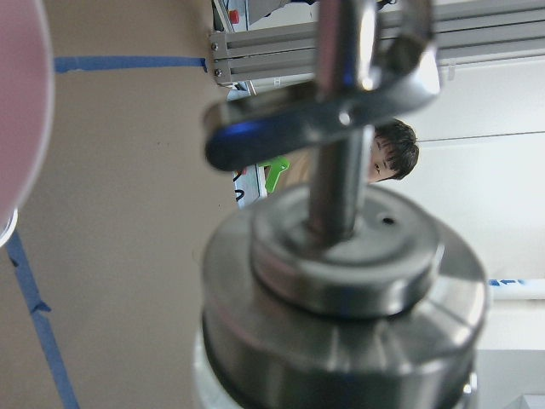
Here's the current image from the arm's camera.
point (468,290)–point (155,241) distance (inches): 11.2
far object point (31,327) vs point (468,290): point (31,327)
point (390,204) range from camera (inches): 6.2
